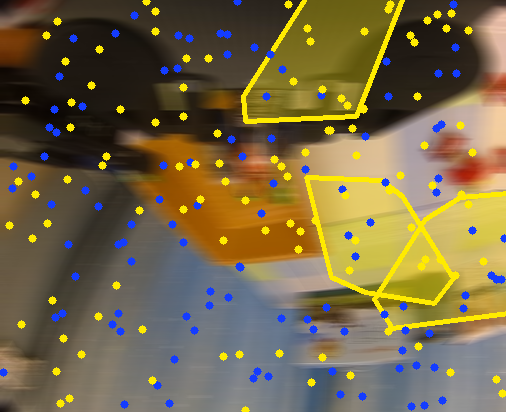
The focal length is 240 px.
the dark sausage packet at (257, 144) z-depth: 13.8 cm
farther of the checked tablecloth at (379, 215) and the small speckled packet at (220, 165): the checked tablecloth
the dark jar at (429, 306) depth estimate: 43.3 cm
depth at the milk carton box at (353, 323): 49.9 cm
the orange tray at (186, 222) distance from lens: 37.4 cm
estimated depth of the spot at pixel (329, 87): 6.0 cm
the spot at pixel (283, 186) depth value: 16.7 cm
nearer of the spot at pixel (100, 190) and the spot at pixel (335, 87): the spot at pixel (335, 87)
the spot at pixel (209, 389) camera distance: 61.9 cm
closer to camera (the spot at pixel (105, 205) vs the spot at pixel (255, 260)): the spot at pixel (255, 260)
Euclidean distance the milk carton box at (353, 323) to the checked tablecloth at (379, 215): 30.1 cm
